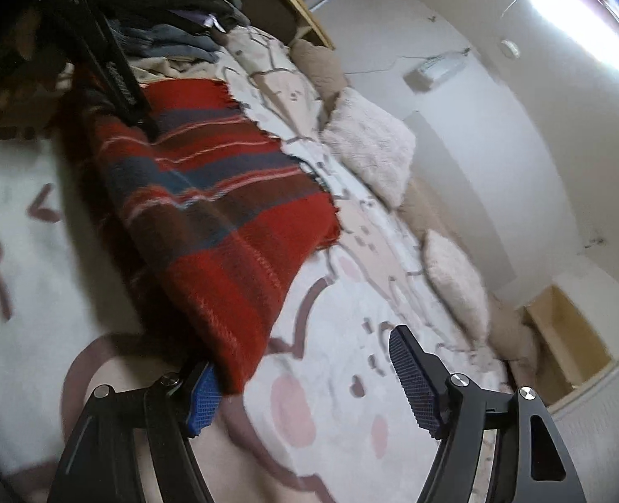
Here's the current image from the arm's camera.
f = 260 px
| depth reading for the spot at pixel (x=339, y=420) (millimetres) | 162 |
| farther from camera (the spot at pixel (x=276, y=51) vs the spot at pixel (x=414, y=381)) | spot at pixel (x=276, y=51) |
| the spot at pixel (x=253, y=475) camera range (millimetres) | 89 |
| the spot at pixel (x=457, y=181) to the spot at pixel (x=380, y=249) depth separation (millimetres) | 611 |
